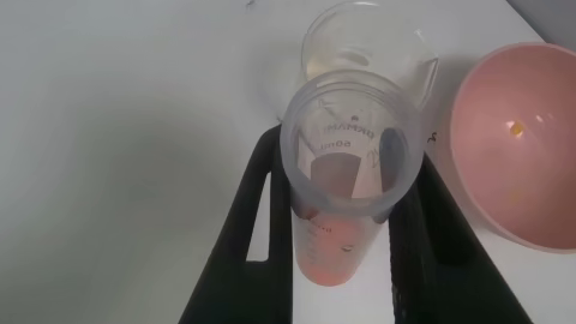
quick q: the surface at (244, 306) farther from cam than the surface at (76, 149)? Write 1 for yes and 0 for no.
0
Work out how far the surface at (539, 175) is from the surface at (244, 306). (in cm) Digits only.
33.0
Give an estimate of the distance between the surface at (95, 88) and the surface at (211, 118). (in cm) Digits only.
9.2
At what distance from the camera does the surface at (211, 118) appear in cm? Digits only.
31.3
